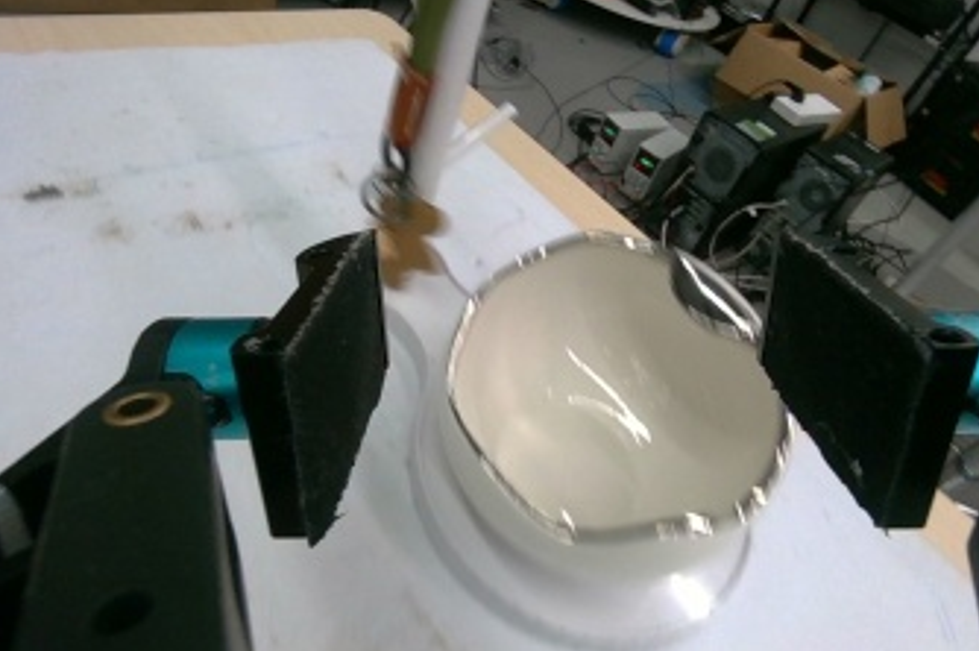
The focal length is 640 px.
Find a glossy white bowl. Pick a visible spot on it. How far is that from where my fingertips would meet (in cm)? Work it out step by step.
Where the fingertips would meet: pixel (574, 347), depth ≈ 11.2 cm
Glossy white bowl: pixel (614, 429), depth ≈ 30.7 cm
Forward = object depth - fingertip depth = 30.7 - 11.2 = 19.5 cm
Right of the fingertips ≈ 3.4 cm
Down from the fingertips ≈ 5.1 cm
Straight-line distance = √(forward² + right² + down²) = √(19.5² + 3.4² + 5.1²) = 20.4 cm
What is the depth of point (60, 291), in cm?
29.2
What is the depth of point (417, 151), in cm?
27.3
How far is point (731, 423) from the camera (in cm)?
26.0
